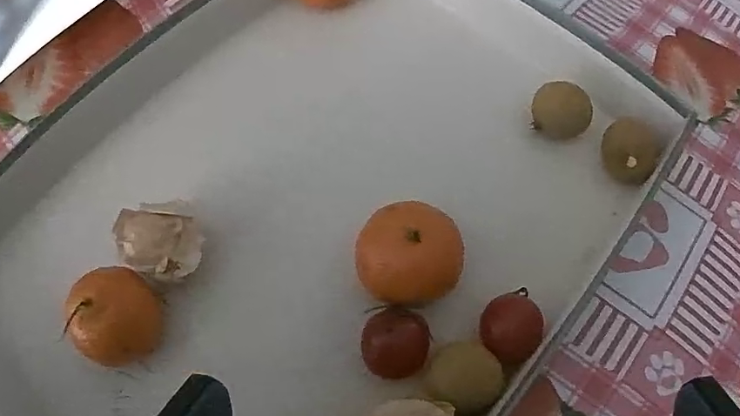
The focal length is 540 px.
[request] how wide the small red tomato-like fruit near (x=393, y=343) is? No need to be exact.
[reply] The small red tomato-like fruit near (x=393, y=343) is roughly 1 inch across.
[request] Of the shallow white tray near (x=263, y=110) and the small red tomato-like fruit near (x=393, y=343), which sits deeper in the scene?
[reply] Between the small red tomato-like fruit near (x=393, y=343) and the shallow white tray near (x=263, y=110), the one that lies farther from the camera is the shallow white tray.
